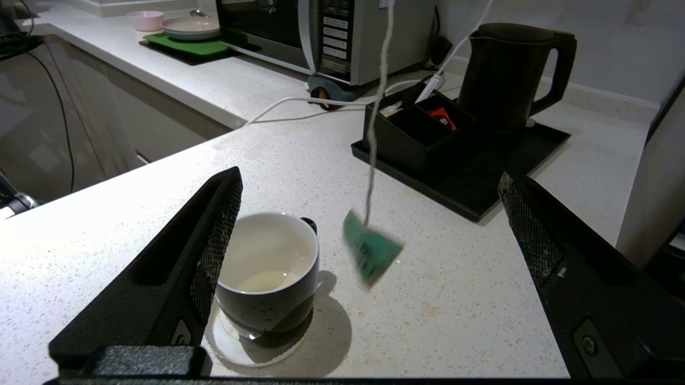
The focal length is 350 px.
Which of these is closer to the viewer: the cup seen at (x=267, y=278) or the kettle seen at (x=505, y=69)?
The cup is closest.
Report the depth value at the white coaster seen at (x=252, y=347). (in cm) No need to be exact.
I'd say 30 cm.
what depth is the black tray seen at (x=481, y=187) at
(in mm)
Somewhere near 501 mm.
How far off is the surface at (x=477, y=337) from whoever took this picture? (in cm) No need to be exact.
About 33 cm from the camera.
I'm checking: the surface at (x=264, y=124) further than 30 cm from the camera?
Yes.
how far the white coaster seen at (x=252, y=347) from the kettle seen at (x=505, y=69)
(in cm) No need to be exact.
Looks like 54 cm.
